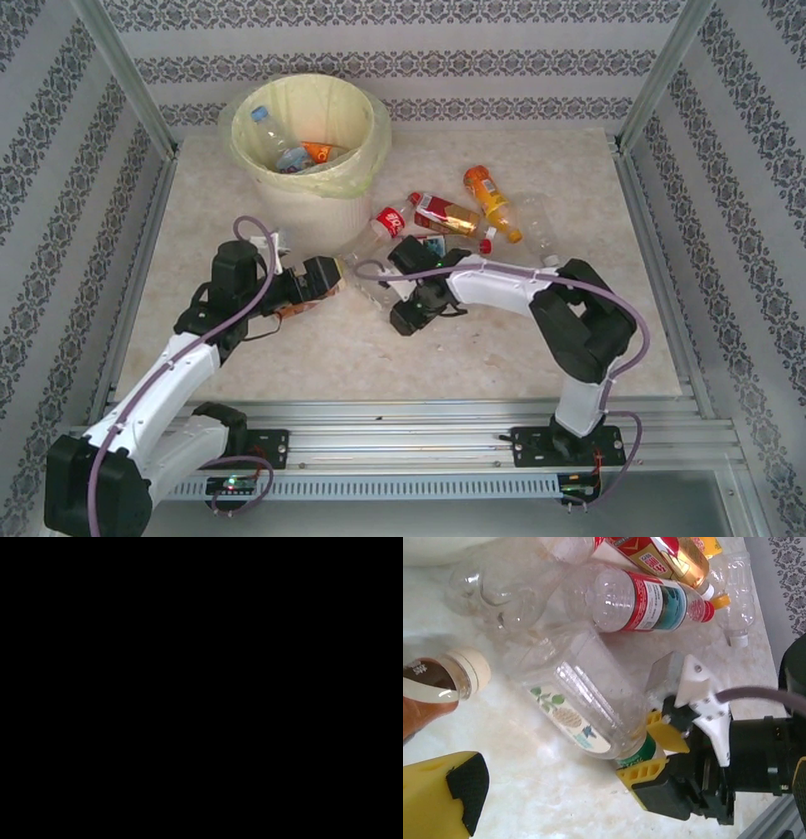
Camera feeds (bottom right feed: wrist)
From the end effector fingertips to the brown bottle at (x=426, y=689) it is 13.9 centimetres.
